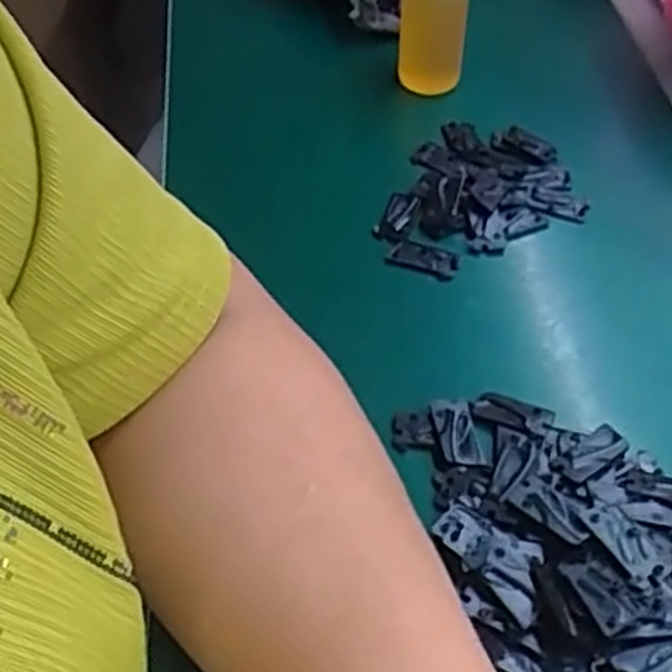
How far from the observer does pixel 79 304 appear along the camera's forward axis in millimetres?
273

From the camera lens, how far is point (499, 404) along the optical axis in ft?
1.275

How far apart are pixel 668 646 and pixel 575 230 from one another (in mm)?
227

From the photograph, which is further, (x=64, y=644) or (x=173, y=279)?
(x=173, y=279)

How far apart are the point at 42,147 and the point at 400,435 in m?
0.192

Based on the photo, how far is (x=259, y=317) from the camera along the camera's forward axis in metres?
0.334

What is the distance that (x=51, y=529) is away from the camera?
249 mm

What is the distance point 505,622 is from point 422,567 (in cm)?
5.3

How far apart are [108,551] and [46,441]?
1.51 inches

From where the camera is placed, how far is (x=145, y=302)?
0.951 ft

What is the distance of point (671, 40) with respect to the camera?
0.518 m

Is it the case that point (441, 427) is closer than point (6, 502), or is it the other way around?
point (6, 502)

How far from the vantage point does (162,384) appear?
0.310m

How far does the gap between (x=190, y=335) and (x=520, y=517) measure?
0.474 feet

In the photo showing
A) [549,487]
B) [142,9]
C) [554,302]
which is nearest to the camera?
[549,487]

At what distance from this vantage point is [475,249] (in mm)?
455

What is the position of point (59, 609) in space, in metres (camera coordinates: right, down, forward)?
(-0.071, 0.070, 0.241)

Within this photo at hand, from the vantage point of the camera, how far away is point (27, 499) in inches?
9.55

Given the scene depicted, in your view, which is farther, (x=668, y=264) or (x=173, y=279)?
(x=668, y=264)

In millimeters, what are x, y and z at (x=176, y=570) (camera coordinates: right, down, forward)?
(-51, 75, 297)

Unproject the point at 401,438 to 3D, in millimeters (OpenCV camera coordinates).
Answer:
(28, 43, 383)

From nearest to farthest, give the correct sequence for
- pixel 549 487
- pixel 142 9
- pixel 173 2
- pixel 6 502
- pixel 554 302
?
pixel 6 502 → pixel 549 487 → pixel 554 302 → pixel 173 2 → pixel 142 9

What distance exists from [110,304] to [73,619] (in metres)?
0.091
